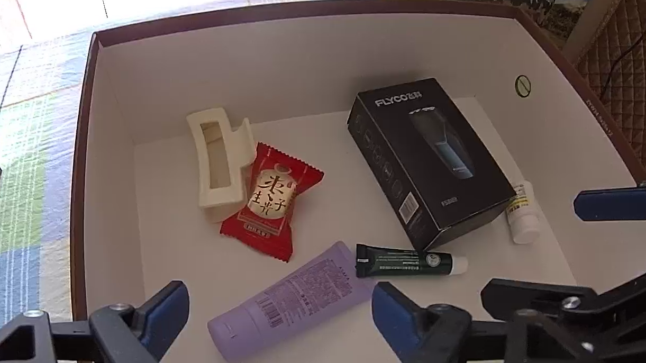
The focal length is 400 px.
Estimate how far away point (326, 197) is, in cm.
29.6
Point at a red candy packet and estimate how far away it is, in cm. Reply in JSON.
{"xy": [271, 200], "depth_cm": 26.2}
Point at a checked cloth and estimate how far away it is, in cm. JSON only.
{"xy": [9, 152], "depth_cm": 30.3}
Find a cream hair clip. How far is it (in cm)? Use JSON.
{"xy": [216, 157], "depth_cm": 27.8}
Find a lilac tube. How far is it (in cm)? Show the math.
Pixel: (290, 303)
Opposite edges: (276, 282), (301, 333)
Size in the image = √((301 - 276)² + (333 - 282)²) = 57 px
Real size ≈ 3.5 cm
Distance from the camera = focal length · real size / size in the image = 400 · 3.5 / 57 = 24.6 cm
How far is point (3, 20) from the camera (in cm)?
96.4
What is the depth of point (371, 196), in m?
0.30
